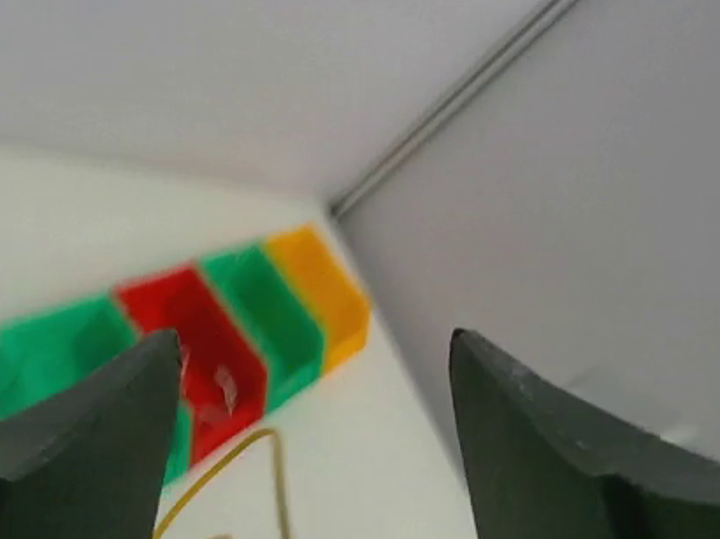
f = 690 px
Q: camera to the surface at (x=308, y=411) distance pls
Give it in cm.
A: 82.6 cm
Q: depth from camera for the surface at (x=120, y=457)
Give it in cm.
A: 10.5 cm
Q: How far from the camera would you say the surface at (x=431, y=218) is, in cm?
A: 107.7 cm
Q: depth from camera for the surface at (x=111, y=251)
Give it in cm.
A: 75.6 cm
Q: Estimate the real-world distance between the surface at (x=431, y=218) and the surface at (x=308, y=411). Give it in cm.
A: 39.3 cm
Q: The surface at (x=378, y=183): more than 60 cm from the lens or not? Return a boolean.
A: True
